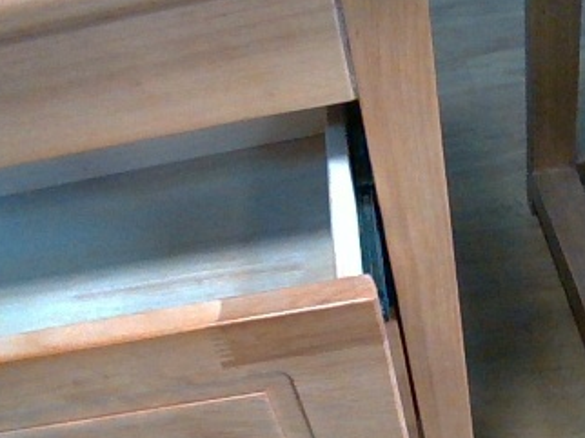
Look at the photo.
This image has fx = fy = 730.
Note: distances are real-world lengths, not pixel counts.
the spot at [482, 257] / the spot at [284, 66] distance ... 544 mm
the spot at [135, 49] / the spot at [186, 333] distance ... 135 mm
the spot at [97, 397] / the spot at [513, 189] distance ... 714 mm
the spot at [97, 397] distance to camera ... 281 mm
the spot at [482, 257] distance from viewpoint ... 816 mm
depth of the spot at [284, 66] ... 331 mm
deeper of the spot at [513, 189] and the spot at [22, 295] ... the spot at [513, 189]
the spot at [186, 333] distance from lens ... 259 mm
